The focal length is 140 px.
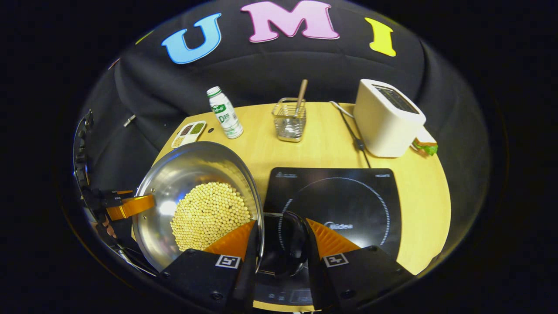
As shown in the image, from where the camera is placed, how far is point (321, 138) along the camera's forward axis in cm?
40.2

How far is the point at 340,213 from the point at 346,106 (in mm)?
477

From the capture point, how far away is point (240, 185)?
19.6 centimetres

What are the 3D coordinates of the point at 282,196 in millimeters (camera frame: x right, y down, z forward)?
(5, 79, 259)

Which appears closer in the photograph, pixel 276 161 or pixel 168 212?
pixel 168 212

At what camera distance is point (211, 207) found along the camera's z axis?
0.201 m

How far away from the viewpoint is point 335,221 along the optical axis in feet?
0.683

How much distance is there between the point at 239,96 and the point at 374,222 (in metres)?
0.781

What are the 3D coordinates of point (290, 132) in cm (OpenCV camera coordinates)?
(3.1, -8.8, 38.7)

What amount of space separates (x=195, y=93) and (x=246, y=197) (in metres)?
0.724

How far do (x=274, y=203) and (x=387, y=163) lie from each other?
1.052ft

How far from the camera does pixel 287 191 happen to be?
264 mm

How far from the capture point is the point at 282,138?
41.0 cm

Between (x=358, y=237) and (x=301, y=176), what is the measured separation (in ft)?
0.579

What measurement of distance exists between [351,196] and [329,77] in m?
0.603

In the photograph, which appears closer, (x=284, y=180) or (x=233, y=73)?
(x=284, y=180)

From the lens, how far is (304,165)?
354mm

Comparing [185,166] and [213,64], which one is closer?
[185,166]

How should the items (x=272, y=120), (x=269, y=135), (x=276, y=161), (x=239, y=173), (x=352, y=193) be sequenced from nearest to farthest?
1. (x=239, y=173)
2. (x=352, y=193)
3. (x=276, y=161)
4. (x=269, y=135)
5. (x=272, y=120)

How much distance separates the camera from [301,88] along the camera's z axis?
0.356 meters

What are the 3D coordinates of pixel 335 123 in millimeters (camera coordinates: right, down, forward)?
(188, -143, 438)

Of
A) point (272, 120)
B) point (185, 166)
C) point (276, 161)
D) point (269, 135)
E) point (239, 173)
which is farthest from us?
point (272, 120)

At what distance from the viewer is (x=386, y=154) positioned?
29.7 centimetres
